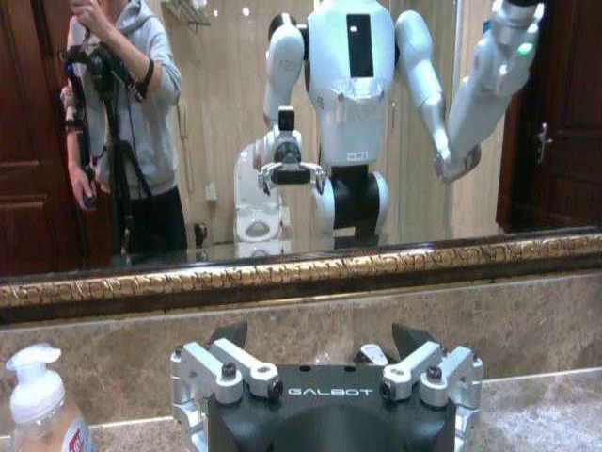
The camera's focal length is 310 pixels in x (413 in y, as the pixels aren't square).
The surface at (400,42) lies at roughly 57cm from the camera.
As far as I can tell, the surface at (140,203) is 85cm from the camera.
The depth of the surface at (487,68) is 40cm.
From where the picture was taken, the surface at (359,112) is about 50cm away.
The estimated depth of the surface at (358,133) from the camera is 51cm.
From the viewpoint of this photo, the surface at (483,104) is 44cm away.
